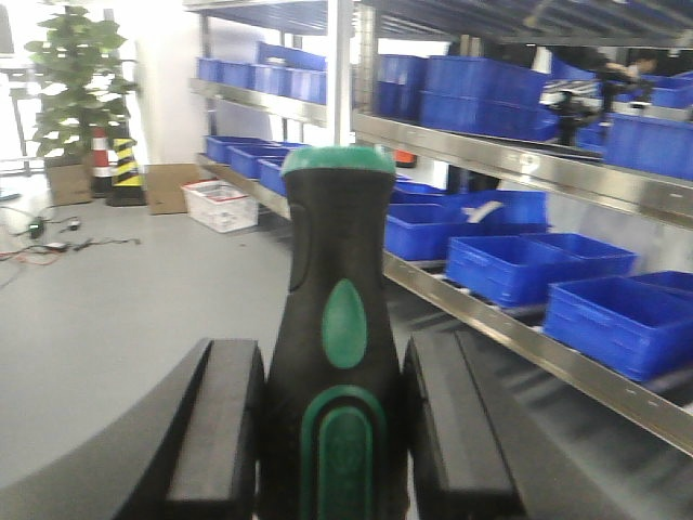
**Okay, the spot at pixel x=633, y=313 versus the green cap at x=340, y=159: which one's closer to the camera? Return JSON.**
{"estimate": "green cap at x=340, y=159"}

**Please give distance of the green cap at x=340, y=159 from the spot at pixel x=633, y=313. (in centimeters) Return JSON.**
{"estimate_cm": 196.3}

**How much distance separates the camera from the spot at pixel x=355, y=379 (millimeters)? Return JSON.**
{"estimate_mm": 100}

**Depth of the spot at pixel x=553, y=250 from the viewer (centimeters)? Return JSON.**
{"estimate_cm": 210.3}

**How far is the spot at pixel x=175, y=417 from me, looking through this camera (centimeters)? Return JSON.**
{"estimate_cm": 8.3}

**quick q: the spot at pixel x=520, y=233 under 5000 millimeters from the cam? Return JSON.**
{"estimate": true}

